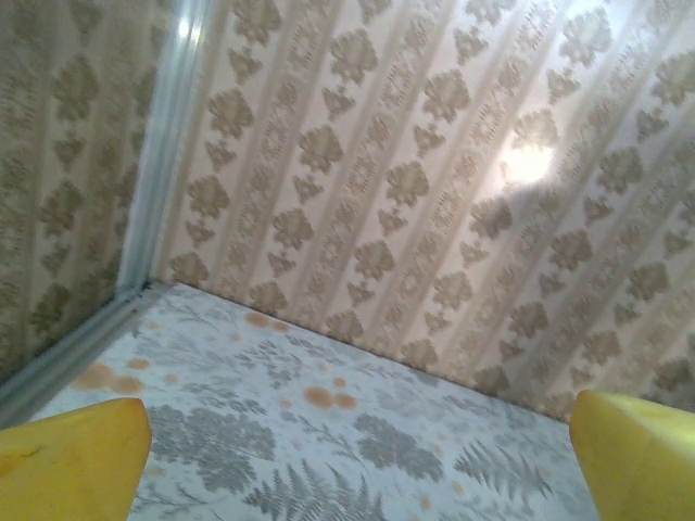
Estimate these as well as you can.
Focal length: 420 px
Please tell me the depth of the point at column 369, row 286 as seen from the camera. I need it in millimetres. 711mm
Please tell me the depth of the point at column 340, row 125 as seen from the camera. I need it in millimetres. 623mm
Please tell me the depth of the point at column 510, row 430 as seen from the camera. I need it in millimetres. 690mm
